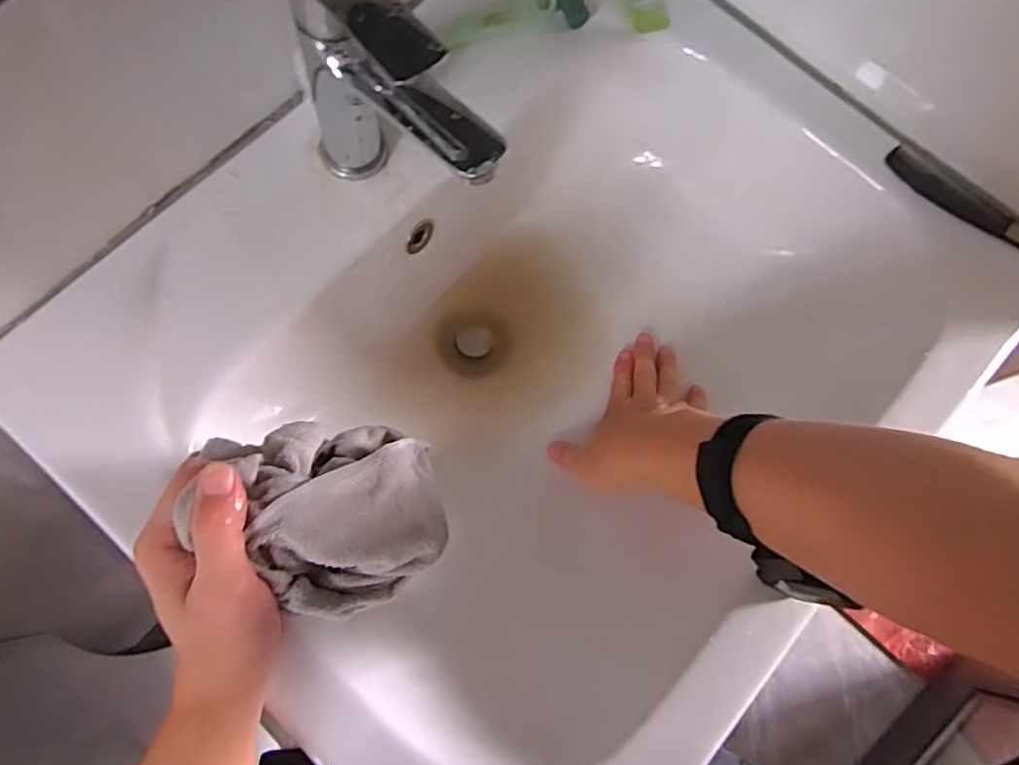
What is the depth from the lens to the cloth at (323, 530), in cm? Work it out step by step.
Edge pixels: (195, 456), (430, 456)
Real size across the line of sight: about 12.5 cm
Size in pixels = 430 - 195 = 235 px
Focal length: about 600 px
Depth = focal length * real size / size in pixels = 600 * 12.5 / 235 = 31.9 cm
